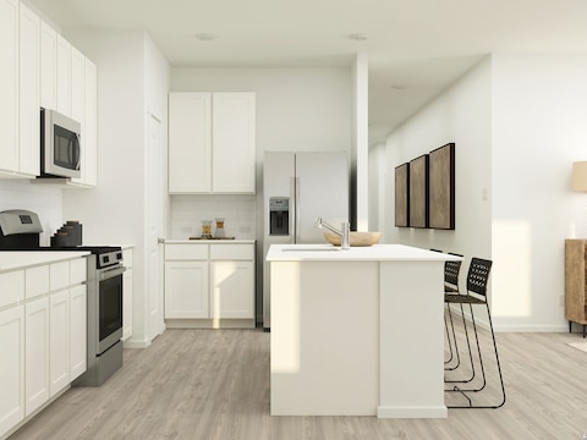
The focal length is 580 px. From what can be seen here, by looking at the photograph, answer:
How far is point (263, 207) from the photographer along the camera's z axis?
603 cm

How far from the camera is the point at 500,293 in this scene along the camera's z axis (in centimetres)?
598

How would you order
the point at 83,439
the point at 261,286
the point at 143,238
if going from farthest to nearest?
1. the point at 261,286
2. the point at 143,238
3. the point at 83,439

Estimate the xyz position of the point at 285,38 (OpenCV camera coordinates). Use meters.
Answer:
(-0.08, -1.71, 5.49)

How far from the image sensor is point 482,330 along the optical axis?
6118 mm

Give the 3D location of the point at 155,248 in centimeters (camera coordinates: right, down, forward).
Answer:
(-134, 28, 567)

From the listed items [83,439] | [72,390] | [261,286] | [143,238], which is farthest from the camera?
[261,286]

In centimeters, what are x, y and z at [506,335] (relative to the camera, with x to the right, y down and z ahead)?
(210, 114, 581)

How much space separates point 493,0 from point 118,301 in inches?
146

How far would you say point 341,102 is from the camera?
21.6 ft

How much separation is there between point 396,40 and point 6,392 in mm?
4494

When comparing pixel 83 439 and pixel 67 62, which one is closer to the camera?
pixel 83 439

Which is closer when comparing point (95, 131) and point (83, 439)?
point (83, 439)

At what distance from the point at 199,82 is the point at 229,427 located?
4.35 m

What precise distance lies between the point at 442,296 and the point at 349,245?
89cm

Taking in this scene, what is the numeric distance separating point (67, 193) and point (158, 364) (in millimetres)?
1795

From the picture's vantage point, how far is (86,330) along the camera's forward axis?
3.86 meters

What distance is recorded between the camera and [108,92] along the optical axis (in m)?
5.23

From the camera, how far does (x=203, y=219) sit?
650 cm

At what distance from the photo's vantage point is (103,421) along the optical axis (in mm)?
3254

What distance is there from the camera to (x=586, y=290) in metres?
5.59

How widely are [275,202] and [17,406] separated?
3.46 metres

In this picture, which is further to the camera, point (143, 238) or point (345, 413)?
point (143, 238)
